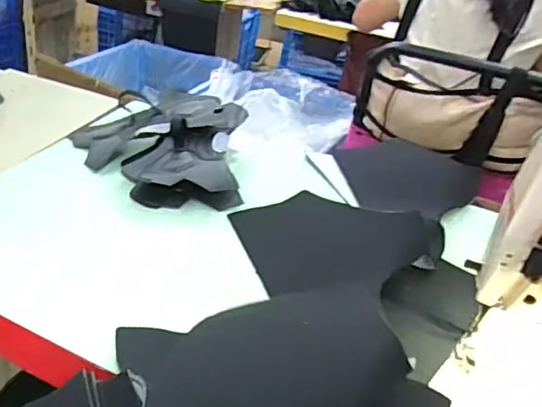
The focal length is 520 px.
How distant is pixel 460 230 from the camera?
0.742m

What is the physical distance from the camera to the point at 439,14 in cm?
124.2

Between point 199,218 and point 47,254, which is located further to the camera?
point 199,218

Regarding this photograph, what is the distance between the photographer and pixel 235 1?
166.6 centimetres

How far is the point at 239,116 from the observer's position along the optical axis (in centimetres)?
78.1

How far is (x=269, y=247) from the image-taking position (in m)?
0.597

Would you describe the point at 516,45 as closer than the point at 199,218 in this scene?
No

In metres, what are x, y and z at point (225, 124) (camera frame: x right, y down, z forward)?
(-0.069, -0.109, 0.743)

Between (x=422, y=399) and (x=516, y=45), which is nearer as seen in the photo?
(x=422, y=399)

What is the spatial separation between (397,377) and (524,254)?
160 mm

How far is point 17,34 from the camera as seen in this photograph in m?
2.117

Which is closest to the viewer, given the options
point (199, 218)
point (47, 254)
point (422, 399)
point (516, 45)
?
point (422, 399)

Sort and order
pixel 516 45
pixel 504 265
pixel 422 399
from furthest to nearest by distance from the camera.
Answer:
pixel 516 45
pixel 504 265
pixel 422 399

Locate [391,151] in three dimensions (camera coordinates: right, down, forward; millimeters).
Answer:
(170, -74, 831)

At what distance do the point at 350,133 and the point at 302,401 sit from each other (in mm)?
1040

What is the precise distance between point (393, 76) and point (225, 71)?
0.560 meters

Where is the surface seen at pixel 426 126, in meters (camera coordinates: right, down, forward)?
(0.295, -0.147, 1.124)

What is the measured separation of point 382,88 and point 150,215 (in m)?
0.685

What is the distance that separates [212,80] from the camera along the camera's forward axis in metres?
1.465

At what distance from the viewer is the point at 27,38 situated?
76.89 inches

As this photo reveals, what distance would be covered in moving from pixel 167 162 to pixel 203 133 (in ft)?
0.301

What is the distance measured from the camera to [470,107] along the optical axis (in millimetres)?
1091

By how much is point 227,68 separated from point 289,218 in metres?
1.031
